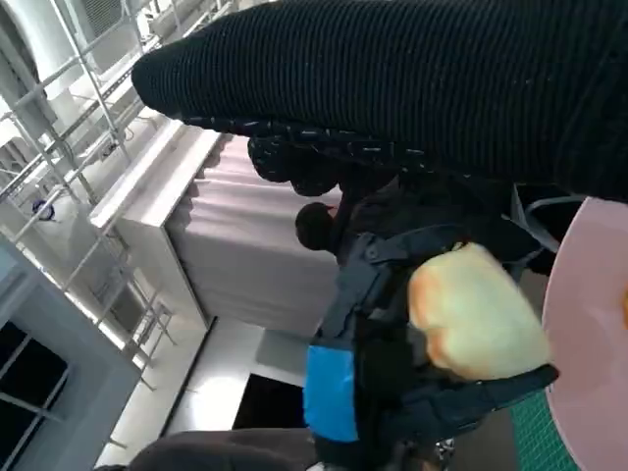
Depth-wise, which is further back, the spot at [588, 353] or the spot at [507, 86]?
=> The spot at [588, 353]
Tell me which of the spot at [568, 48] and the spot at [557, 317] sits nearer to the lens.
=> The spot at [568, 48]
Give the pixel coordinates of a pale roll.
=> [472, 315]
